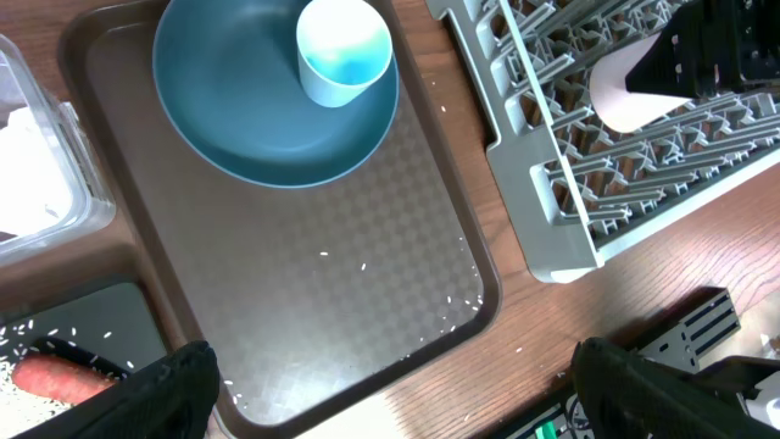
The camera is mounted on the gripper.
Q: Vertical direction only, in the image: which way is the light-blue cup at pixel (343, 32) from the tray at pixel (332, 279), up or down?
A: up
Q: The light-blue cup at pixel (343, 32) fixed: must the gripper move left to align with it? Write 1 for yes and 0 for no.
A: 1
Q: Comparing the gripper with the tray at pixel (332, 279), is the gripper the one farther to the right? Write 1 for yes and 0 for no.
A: 1
